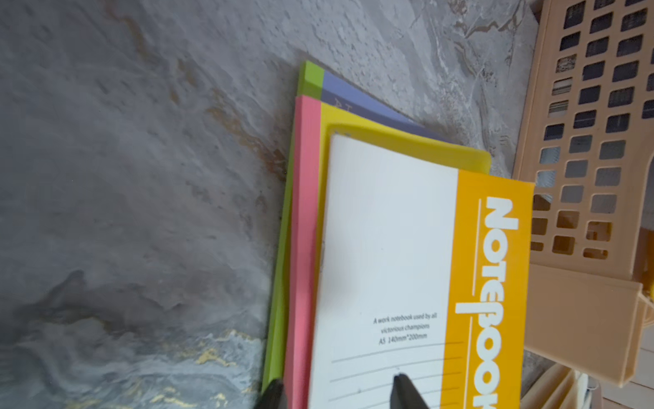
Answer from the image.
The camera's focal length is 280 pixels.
[request] Can you tell how far the surface at (309, 393) is from the camera?
[reply] 11.2 centimetres.
[request] Can you tell how far the surface at (15, 287) is from the camera?
[reply] 8.2 centimetres.
[request] Can you tell how far the surface at (495, 185) is from the camera?
[reply] 16.1 centimetres.
[request] Can you tell how far the surface at (649, 178) is from the camera?
[reply] 21.9 centimetres.
[request] Can you tell how far the surface at (572, 391) is from the camera?
[reply] 33.5 centimetres.
[request] Can you tell how far the surface at (212, 90) is from the camera?
[reply] 11.2 centimetres.
